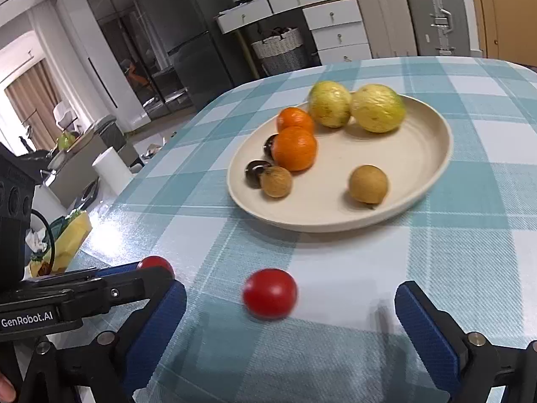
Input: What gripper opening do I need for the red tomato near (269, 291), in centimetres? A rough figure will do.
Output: ~3cm.
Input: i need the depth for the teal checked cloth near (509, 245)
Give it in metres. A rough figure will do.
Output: ~0.13m.
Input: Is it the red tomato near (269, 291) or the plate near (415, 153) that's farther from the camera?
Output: The plate.
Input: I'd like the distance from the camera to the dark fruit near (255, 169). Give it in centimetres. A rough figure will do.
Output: ~23cm.
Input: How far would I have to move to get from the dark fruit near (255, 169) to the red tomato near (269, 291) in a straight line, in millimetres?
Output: ~124mm.
